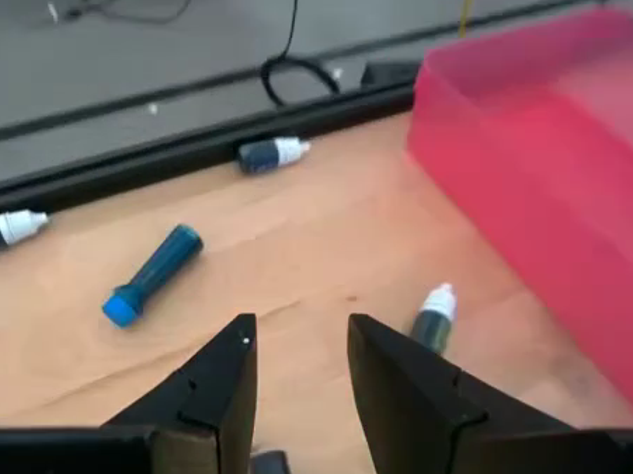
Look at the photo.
the black frame rail at pixel (87, 170) lateral displacement - 11.9 centimeters left
